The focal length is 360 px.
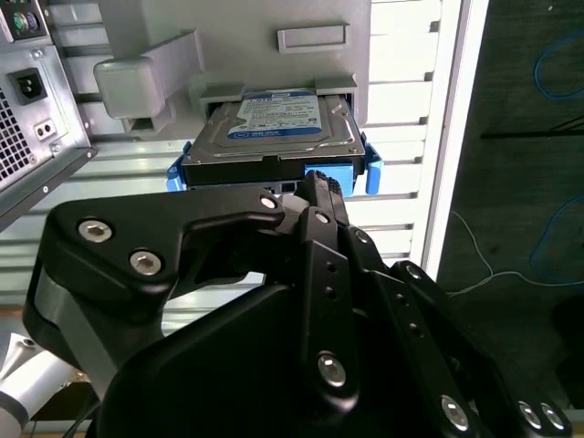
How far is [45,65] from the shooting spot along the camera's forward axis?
0.993 feet

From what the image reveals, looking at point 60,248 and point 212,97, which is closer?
point 60,248

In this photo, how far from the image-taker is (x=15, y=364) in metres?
0.446

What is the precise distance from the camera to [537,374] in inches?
72.24

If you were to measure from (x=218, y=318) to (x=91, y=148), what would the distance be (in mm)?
338

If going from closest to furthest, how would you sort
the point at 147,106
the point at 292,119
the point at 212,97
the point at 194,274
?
the point at 194,274
the point at 147,106
the point at 292,119
the point at 212,97

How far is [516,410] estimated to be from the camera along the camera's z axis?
0.076 metres

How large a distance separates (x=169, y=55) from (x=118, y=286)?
0.199 meters

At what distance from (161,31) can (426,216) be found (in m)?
0.313

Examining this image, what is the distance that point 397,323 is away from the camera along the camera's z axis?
0.081 meters

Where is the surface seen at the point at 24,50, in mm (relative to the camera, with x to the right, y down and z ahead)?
(-209, -131, 280)

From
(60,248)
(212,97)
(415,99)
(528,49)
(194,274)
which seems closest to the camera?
(60,248)

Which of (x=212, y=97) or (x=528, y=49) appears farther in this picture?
(x=528, y=49)

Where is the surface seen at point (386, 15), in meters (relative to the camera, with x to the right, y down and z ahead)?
(0.078, -0.165, 0.292)

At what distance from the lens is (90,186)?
38.1cm

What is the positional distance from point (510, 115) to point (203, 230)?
132.7 centimetres

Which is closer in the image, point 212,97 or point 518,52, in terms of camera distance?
point 212,97

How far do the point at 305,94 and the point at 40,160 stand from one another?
0.749ft

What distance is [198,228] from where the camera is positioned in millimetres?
91

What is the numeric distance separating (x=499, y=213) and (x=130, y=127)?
1.402m

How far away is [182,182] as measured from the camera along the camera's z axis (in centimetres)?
20.0

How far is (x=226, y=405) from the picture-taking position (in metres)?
0.060

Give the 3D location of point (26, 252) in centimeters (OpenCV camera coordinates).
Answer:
(-32.0, 4.3, 43.2)
